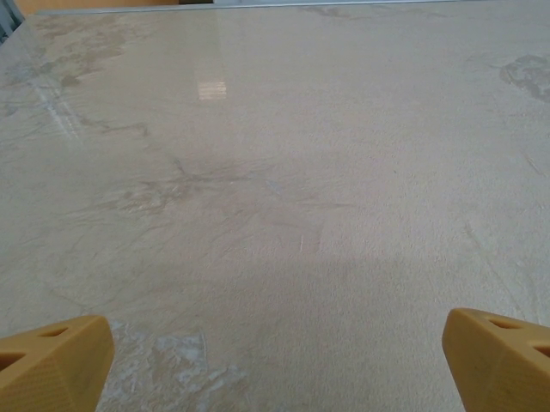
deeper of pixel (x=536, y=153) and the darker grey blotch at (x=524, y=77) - the darker grey blotch at (x=524, y=77)
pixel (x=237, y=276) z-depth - 169 mm
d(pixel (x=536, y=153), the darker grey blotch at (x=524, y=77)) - 91 mm
